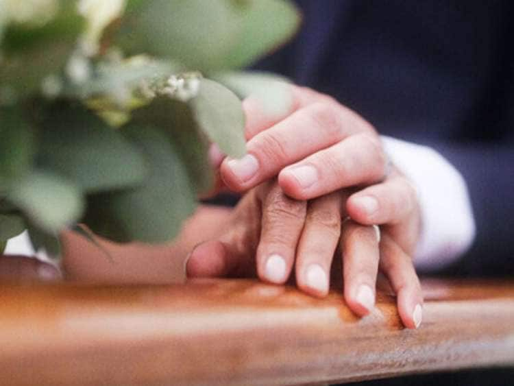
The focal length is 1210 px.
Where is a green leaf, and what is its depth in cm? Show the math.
Position in the image: (148, 198)
Opposite edges: (118, 240), (174, 149)
Size in the image = sqrt((174 - 118)^2 + (240 - 149)^2) = 107 px
Real size: about 3.9 cm
Distance from the camera = focal length * real size / size in the image = 1210 * 3.9 / 107 = 44.1 cm
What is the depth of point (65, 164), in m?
0.416
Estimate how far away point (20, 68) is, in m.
0.393
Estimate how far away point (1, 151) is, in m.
0.402
